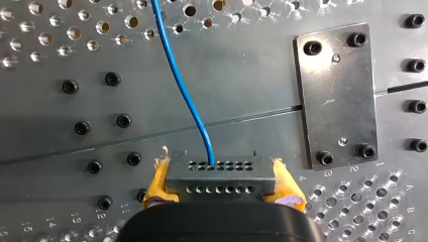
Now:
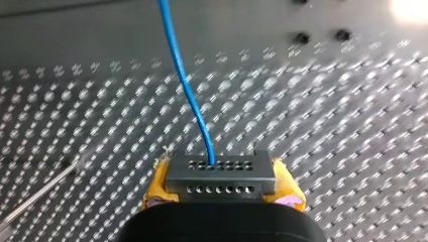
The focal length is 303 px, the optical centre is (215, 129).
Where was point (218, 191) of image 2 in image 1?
moved
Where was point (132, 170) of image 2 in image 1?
out of view
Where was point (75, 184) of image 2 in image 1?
out of view
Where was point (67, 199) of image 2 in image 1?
out of view
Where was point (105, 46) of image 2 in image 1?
out of view
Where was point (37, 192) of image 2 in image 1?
out of view
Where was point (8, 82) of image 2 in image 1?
out of view
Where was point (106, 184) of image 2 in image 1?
out of view
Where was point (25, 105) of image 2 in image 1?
out of view
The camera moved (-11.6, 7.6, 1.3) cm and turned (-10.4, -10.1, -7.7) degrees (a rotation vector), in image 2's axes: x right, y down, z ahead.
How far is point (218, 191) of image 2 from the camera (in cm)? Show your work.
Same point in image 1: it moved, so can't triangulate
Depth ≈ 11.3 cm
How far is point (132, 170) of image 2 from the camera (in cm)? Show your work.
Same point in image 1: out of view, so can't triangulate
Depth ≈ 32.7 cm
